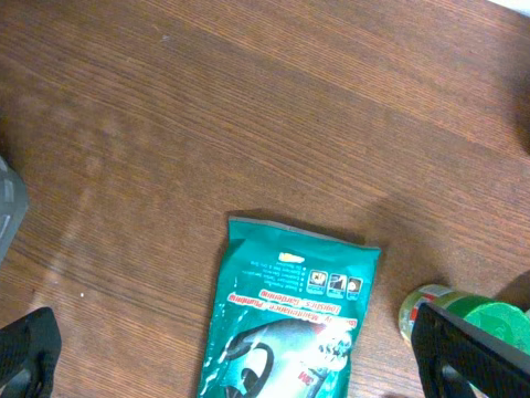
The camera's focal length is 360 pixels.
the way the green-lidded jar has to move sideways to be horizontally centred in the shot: left.
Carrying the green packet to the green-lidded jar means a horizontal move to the right in the frame.
